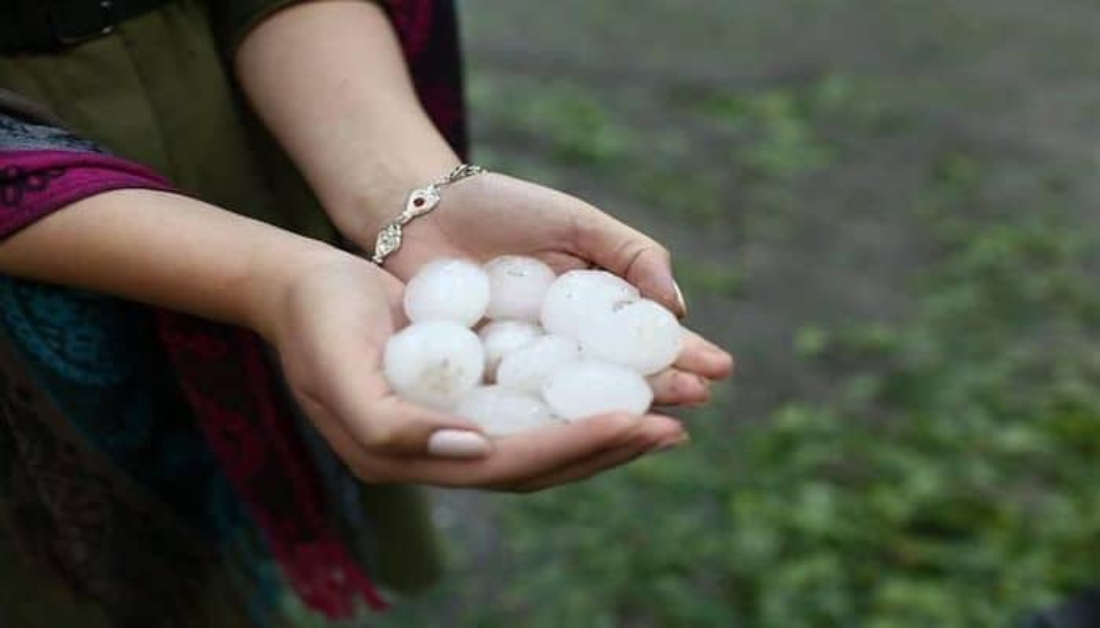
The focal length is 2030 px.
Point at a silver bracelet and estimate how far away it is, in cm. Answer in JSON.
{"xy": [417, 209], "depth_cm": 81.8}
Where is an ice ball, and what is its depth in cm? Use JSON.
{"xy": [596, 390], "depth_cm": 74.4}
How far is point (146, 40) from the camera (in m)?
0.81
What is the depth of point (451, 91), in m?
0.93
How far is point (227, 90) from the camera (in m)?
0.85
